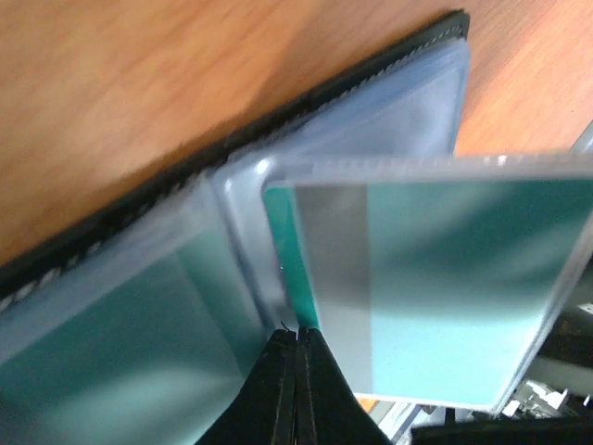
how much further is point 313,68 than point 62,200 from the cam
Give it in cm. Round it. Answer in JSON. Answer: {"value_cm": 2}
I'd like the distance from the camera to point 223,186. Give it in cm. Round it. Answer in JSON. Answer: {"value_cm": 6}
What's the camera's distance to point 294,359 (cm)? Round it. Answer in JSON. Answer: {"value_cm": 8}
From the camera, how far is point 406,94 (cm)? Round it. Answer in JSON. Answer: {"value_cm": 8}
In this picture, how far from the camera is point 321,120 (cm)? Round it. Answer in JSON. Answer: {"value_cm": 7}
